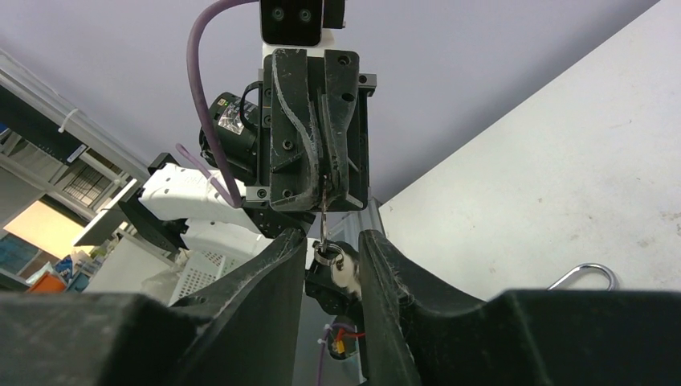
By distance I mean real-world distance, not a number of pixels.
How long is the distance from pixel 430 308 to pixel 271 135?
0.170 m

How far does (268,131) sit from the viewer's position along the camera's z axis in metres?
0.224

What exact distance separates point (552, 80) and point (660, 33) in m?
0.147

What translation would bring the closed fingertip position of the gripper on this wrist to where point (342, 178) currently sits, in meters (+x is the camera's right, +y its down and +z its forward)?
(0.005, -0.024, -0.009)

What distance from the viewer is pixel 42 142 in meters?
0.779

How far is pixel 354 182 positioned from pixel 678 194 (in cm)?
38.5

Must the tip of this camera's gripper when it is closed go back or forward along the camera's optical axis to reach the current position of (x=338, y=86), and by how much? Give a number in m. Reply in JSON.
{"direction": "forward", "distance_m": 0.056}

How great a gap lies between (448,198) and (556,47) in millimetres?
344

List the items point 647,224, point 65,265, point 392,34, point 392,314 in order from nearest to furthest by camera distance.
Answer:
point 392,314, point 647,224, point 392,34, point 65,265

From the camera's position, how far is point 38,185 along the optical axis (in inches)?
99.98

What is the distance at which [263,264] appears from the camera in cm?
10.0

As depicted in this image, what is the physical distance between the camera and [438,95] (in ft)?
2.200

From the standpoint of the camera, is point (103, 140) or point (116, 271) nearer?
point (103, 140)

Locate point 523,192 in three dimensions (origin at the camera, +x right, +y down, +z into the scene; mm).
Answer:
(272, 0, 510)

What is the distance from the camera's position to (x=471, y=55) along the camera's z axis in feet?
2.082

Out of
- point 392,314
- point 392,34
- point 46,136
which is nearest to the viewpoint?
point 392,314

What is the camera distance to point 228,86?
0.632 meters

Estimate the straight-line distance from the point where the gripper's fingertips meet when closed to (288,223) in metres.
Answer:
0.201

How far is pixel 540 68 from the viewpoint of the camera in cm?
65.2

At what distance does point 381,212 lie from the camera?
0.735m

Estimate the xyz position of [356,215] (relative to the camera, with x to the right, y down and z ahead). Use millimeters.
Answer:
(41, 53, 786)

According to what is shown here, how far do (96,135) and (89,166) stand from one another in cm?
229.0

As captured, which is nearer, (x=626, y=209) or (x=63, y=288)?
(x=626, y=209)

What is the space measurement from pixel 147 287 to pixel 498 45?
2715mm

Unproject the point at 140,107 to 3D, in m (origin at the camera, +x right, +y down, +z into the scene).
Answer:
(-0.366, -0.158, 0.643)

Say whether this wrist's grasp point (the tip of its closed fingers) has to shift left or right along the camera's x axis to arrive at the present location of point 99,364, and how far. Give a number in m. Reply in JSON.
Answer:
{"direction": "left", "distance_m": 0.018}
